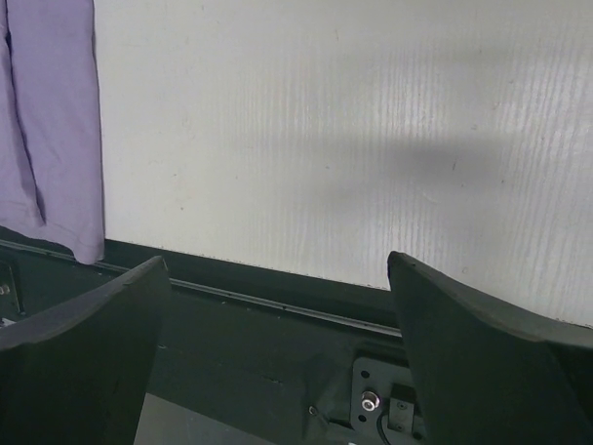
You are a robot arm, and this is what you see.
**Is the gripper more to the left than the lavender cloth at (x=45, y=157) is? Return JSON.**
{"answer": false}

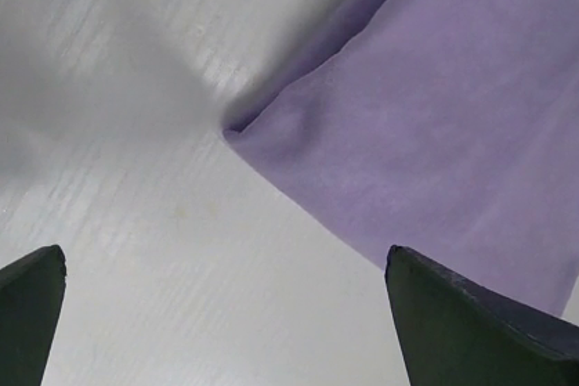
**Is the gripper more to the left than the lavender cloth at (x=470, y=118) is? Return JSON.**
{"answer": true}

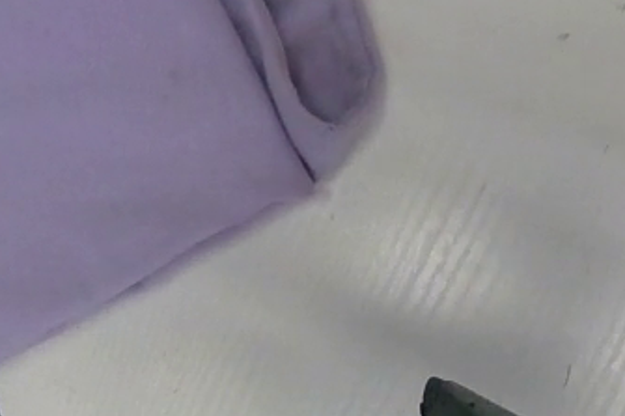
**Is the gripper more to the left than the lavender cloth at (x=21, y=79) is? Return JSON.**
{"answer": false}

